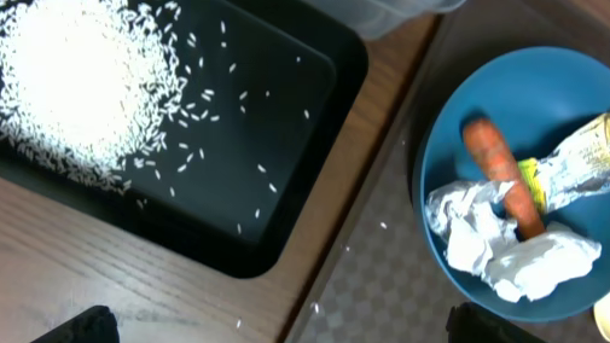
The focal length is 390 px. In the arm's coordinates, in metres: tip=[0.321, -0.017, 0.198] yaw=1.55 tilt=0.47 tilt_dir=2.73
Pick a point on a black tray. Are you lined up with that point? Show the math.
Black tray: at (279, 33)
Spot straight below the gripper: (227, 223)
Gap right in the picture ~ 0.038 m
Gap up in the picture ~ 0.144 m
Picture right, in the arm's axes = (cos(yaw), sin(yaw)) = (cos(1.55), sin(1.55)) = (0.021, 1.000)
Picture up, in the arm's axes = (-sin(yaw), cos(yaw)) = (-1.000, 0.021)
Move = gap right * picture right + gap up * picture up = 0.038 * (0.021, 1.000) + 0.144 * (-1.000, 0.021) = (-0.143, 0.041) m
Goal = tip + move = (0.321, -0.017) + (-0.143, 0.041) = (0.178, 0.024) m
Distance to move = sqrt((-0.143)**2 + 0.041**2) = 0.149 m
Lined up (within 0.02 m)? 0.149 >= 0.02, so no
